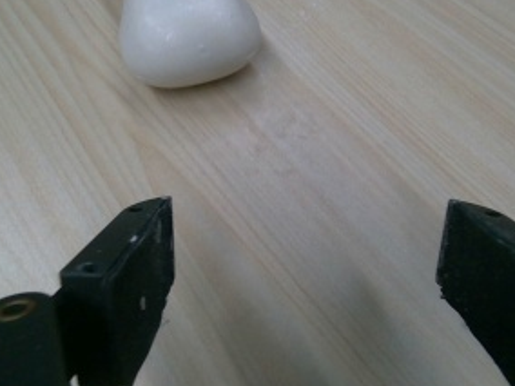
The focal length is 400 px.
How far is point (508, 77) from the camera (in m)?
0.164
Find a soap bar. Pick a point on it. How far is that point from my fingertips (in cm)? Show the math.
Where the fingertips would meet: at (298, 214), depth ~ 11.2 cm
Soap bar: at (187, 29), depth ~ 13.2 cm
Forward = object depth - fingertip depth = 13.2 - 11.2 = 2.0 cm
Right of the fingertips ~ -3.6 cm
Down from the fingertips ~ -6.1 cm
Distance = sqrt(forward**2 + right**2 + down**2) = sqrt(2.0**2 + (-3.6)**2 + (-6.1)**2) = 7.4 cm
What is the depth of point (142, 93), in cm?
15.5
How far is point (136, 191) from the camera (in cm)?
13.9
